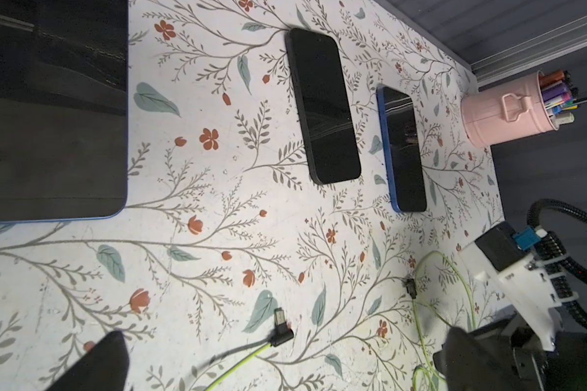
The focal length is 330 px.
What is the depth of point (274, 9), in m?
0.327
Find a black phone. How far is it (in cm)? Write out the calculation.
Position in the image: (334, 162)
Endpoints: (309, 30), (337, 182)
Size in pixels = sqrt((337 - 309)^2 + (182 - 30)^2) = 155 px
Actual size: about 14.7 cm
Depth = focal length * actual size / size in pixels = 330 * 14.7 / 155 = 31.3 cm
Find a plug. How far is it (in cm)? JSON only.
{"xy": [281, 335], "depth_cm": 24.7}
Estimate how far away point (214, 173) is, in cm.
24.6
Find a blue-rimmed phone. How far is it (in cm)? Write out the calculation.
Position in the image: (396, 106)
Endpoints: (393, 88), (409, 212)
Size in pixels = sqrt((409 - 393)^2 + (212 - 88)^2) = 125 px
Actual size: about 14.7 cm
Depth = focal length * actual size / size in pixels = 330 * 14.7 / 125 = 38.8 cm
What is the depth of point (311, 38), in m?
0.339
